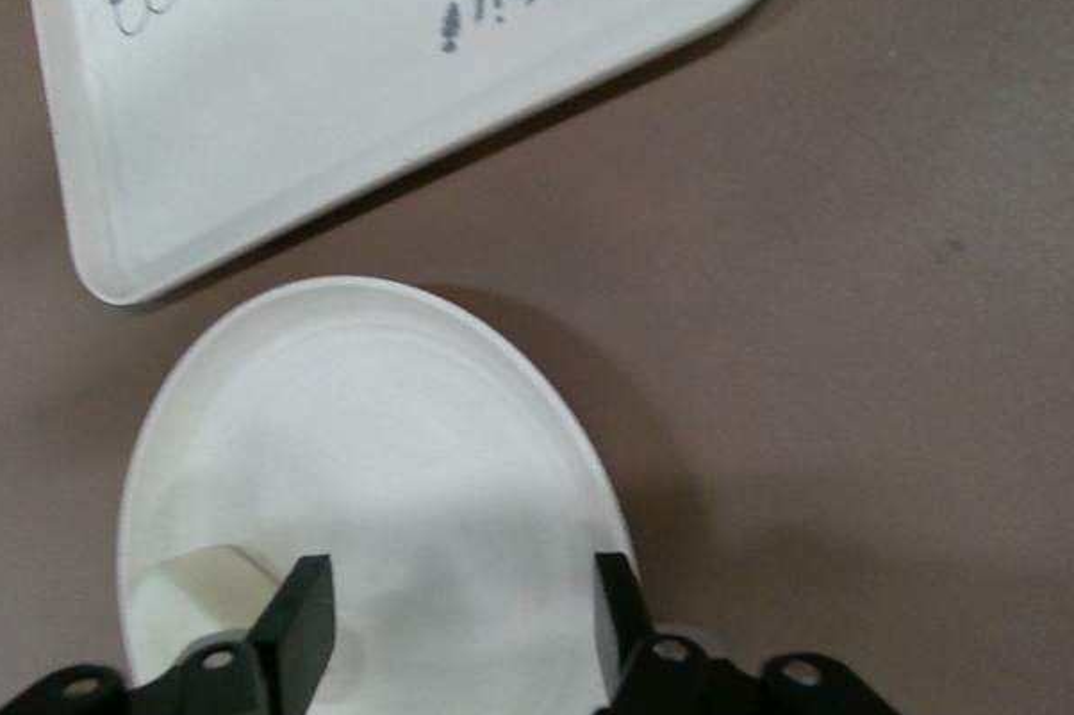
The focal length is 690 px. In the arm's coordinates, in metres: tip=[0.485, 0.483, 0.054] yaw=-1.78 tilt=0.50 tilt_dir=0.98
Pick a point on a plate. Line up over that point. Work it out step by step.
Plate: at (350, 419)
Spot straight below the gripper: (540, 541)
Gap right in the picture ~ -0.069 m
Gap up in the picture ~ 0.035 m
Picture right, in the arm's axes = (cos(yaw), sin(yaw)) = (cos(-1.78), sin(-1.78)) = (-0.208, -0.978)
Picture up, in the arm's axes = (-sin(yaw), cos(yaw)) = (0.978, -0.208)
Move = gap right * picture right + gap up * picture up = -0.069 * (-0.208, -0.978) + 0.035 * (0.978, -0.208) = (0.049, 0.060) m
New position = tip + move = (0.485, 0.483) + (0.049, 0.060) = (0.534, 0.543) m
Length of the move = sqrt(0.049**2 + 0.060**2) = 0.077 m
Lined up to begin with (within 0.02 m)? 0.077 >= 0.02, so no
